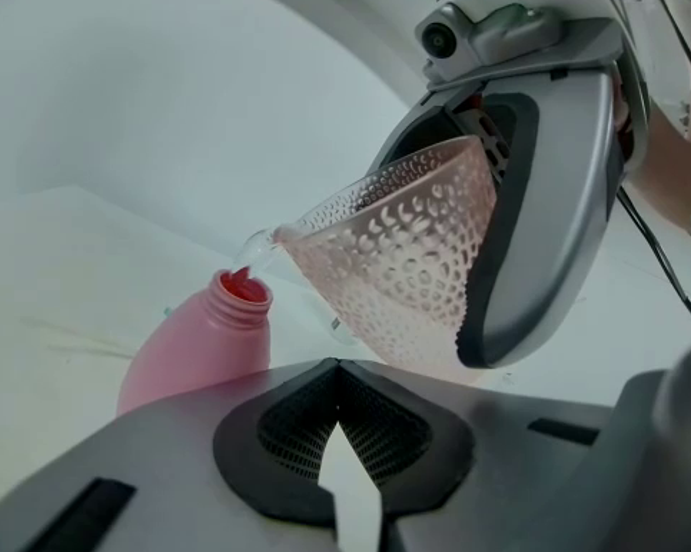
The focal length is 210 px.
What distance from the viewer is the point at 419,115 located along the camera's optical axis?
0.332 feet

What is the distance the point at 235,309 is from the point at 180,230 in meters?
0.473

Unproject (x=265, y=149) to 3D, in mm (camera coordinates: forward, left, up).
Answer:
(402, 173, 273)

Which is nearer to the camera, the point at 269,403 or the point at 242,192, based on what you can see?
the point at 269,403

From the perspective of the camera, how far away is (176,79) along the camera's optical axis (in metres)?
0.260

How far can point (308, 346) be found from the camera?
1.119 feet

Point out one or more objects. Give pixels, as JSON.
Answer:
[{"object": "cup", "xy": [399, 256]}]

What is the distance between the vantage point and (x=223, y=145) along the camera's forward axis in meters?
0.363

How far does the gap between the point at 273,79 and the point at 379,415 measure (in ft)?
1.861

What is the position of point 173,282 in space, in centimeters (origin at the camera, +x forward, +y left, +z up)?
(25.7, 24.2, -1.4)

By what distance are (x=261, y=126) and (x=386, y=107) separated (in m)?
0.326

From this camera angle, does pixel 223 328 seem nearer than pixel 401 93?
Yes

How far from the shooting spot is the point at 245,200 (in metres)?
0.430

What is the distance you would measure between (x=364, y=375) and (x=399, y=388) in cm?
1.7

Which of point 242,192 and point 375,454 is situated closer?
point 375,454

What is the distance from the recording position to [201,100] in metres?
0.303

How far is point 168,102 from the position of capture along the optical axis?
275mm

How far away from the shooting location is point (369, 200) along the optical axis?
0.112 m
